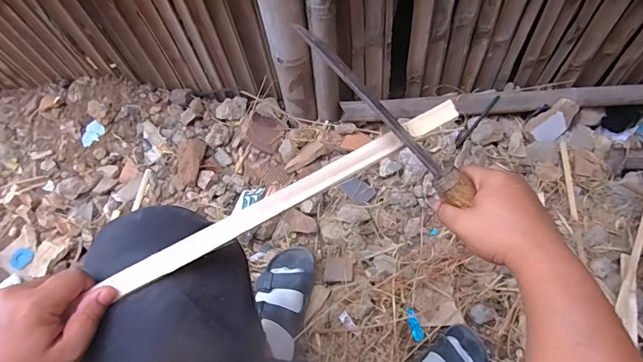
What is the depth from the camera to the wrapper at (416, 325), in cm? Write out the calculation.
Edges: (407, 308), (421, 341)
Physical span parallel to the image plane ≈ 6.7 cm
Apparent span = √((421 - 407)² + (341 - 308)²) = 36 px
Focal length ≈ 390 px
Depth = focal length × physical span / apparent span = 390 × 6.7 / 36 = 72.6 cm
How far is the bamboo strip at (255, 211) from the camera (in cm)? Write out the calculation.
Edges: (115, 287), (456, 109)
Physical span parallel to the image plane ≈ 39.8 cm
Apparent span = √((456 - 115)² + (287 - 109)²) = 385 px
Depth = focal length × physical span / apparent span = 390 × 39.8 / 385 = 40.3 cm
